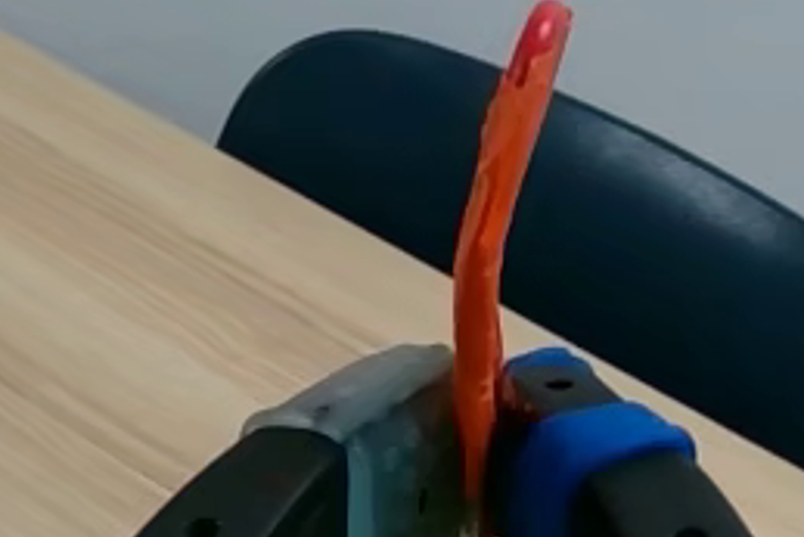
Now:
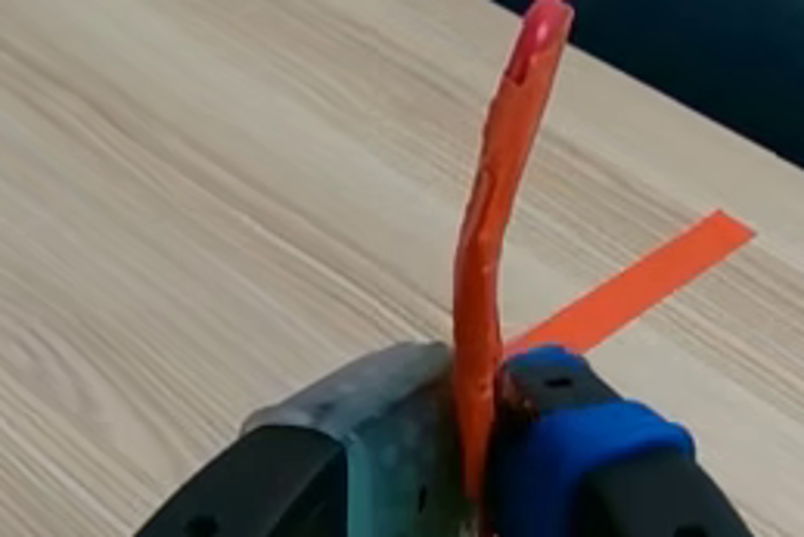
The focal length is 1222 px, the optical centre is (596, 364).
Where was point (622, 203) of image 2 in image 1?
hidden
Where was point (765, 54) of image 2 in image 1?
[588, 263]
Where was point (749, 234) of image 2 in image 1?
hidden
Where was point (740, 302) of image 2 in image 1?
hidden
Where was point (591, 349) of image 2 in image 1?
out of view
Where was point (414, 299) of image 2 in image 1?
out of view
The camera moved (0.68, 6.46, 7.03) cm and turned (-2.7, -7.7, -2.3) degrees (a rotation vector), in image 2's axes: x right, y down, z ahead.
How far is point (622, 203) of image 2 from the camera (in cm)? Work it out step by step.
In image 1: hidden, so can't triangulate
Depth ~ 49.3 cm
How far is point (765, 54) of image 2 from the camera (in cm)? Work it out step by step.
In image 1: (588, 263)
Lens distortion: small
Without the rotation = (588, 263) rotated by (2.7, 7.7, 2.3) degrees = (759, 207)
Parallax in y = 207 - 54 = 153 px
Pixels from centre = 207 - 364 = -157 px
Depth = (focal length * move down - pixels from centre * move ahead) / parallax = (1222 * 6.46 - (-157) * 7.03) / 153 = (7894.12 - (-1103.71)) / 153 = 8997.83 / 153 = 58.8 cm
